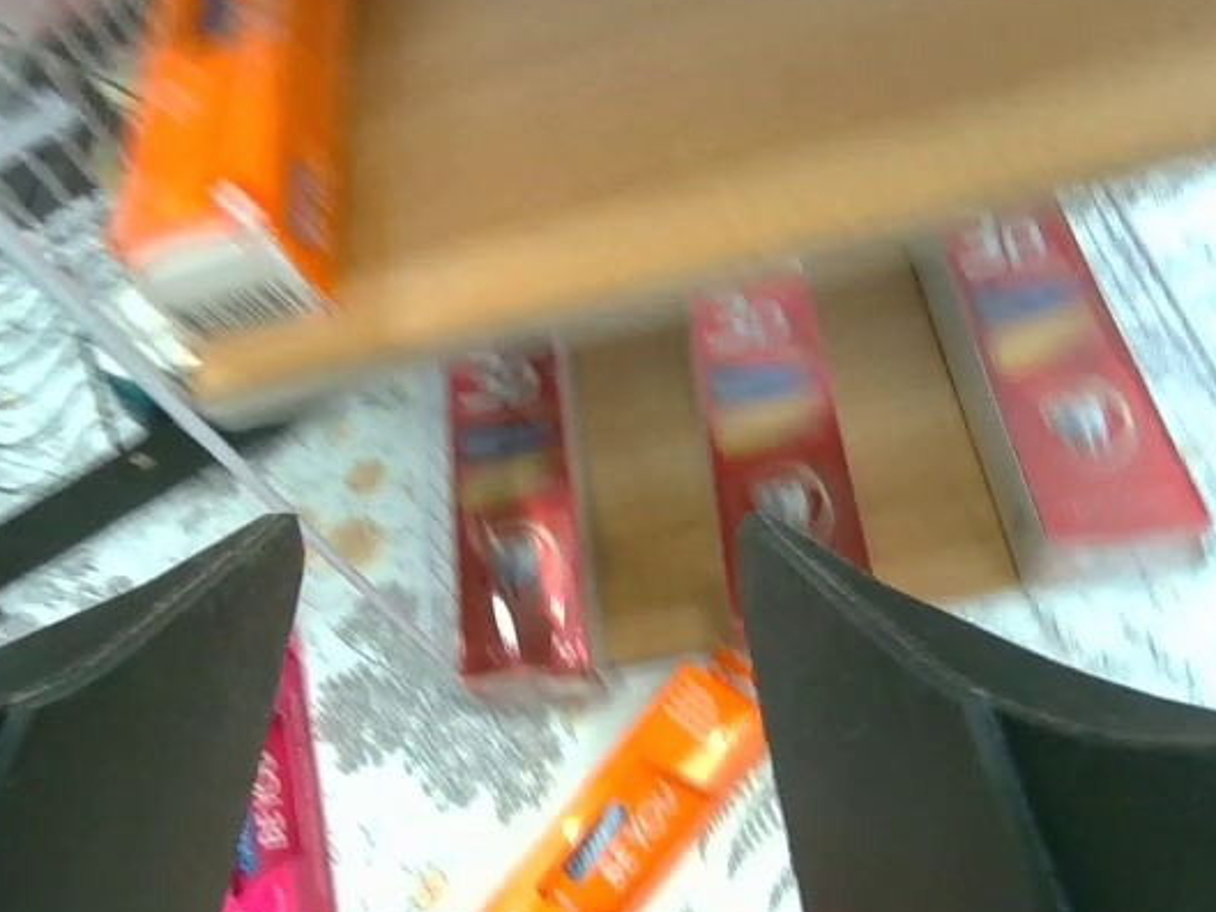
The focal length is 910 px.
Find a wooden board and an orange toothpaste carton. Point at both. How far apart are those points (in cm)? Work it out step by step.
Wooden board: pixel (924, 500), depth ≈ 38.3 cm
Orange toothpaste carton: pixel (565, 903), depth ≈ 32.4 cm
Difference across the image ≈ 20.9 cm
Depth difference = 38.3 − 32.4 = 5.9 cm
Total distance = √(difference across the image² + depth difference²) = √(20.9² + 5.9²) = 21.7 cm
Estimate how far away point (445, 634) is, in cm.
42.3
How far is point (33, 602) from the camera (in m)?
0.50
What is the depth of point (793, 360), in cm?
39.0
